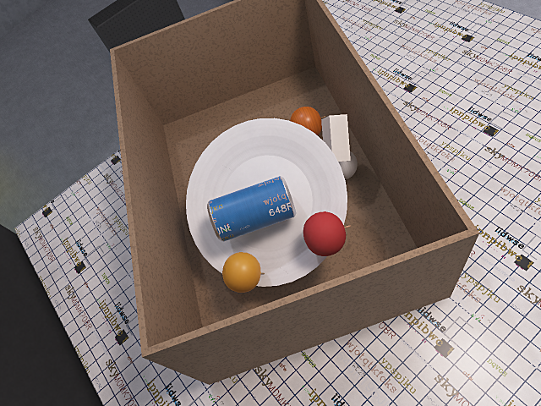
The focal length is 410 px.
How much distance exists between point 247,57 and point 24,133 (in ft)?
6.649

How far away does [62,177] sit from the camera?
6.950 ft

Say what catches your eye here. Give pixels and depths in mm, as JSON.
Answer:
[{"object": "plate", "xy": [257, 163], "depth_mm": 674}, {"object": "can", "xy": [251, 209], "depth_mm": 589}, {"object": "block", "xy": [336, 135], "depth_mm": 683}]

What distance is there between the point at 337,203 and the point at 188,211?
0.245m

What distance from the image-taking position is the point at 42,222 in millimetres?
903

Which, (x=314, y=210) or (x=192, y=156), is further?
(x=192, y=156)

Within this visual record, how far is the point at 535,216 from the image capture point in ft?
2.193

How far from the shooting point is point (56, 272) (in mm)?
824

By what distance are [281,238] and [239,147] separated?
16.4 centimetres

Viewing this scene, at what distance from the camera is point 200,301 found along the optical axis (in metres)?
0.718

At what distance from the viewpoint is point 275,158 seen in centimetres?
66.6

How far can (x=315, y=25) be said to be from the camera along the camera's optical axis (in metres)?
0.807

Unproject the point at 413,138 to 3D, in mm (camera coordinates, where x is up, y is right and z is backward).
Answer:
(84, 186, -533)

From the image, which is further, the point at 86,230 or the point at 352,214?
the point at 86,230

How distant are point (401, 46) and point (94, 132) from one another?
5.961 feet

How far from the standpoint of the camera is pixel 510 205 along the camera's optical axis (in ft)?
2.253

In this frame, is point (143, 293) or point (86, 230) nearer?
point (143, 293)

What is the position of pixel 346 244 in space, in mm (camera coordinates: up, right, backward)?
(-71, 131, -713)
